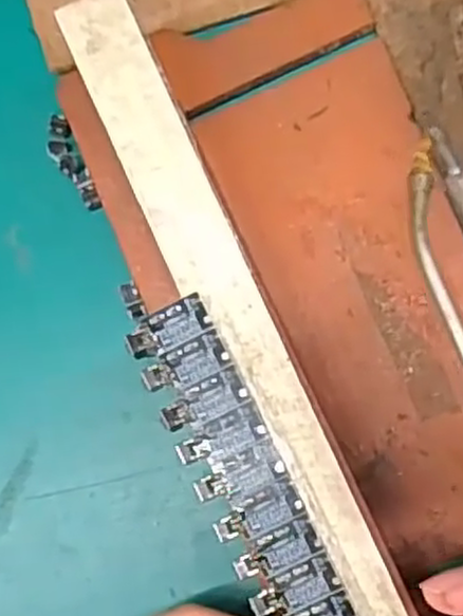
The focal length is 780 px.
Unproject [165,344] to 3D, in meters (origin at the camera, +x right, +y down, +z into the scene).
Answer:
(-0.018, 0.011, 0.211)

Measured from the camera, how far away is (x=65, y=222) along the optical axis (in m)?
0.265

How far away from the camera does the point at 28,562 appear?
25.0 cm

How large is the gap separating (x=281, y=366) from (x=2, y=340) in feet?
0.349

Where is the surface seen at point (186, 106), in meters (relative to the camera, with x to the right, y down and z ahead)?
(-0.014, -0.063, 0.257)

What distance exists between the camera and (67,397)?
25.7 cm

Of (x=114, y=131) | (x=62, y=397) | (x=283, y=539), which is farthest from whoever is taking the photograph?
(x=62, y=397)

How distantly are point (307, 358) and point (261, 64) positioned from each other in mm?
94

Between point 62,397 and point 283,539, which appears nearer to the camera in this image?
point 283,539

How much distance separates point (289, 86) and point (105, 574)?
0.541ft

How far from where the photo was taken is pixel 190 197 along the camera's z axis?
0.219 metres

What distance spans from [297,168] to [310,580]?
0.125 metres

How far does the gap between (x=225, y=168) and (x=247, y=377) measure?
0.249 ft

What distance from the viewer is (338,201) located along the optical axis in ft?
0.801

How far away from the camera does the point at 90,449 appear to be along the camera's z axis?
253 millimetres

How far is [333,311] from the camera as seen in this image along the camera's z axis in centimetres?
23.9

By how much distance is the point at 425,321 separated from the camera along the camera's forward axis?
23.5 centimetres

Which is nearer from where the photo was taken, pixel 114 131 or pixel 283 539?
pixel 283 539

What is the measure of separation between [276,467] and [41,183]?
12.9 cm

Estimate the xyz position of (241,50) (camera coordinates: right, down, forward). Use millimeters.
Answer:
(4, -80, 257)

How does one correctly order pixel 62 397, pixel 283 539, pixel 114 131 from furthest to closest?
pixel 62 397 → pixel 114 131 → pixel 283 539

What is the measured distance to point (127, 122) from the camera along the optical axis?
0.225m
